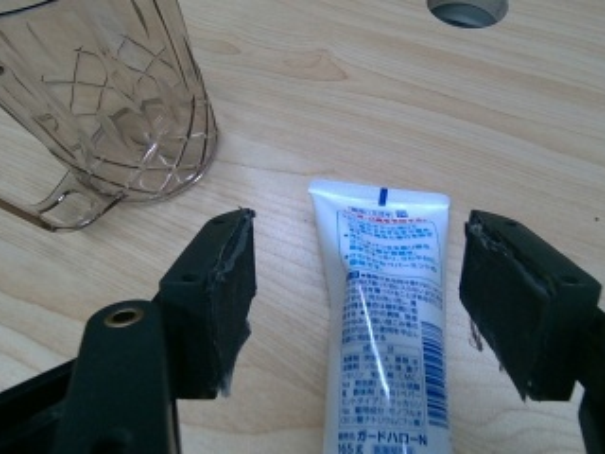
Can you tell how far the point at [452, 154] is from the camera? approx. 19.8 cm
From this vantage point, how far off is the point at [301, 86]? approx. 22.7 cm
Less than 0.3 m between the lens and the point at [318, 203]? yes
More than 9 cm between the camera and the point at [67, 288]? yes
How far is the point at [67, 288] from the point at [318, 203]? approx. 11.5 cm
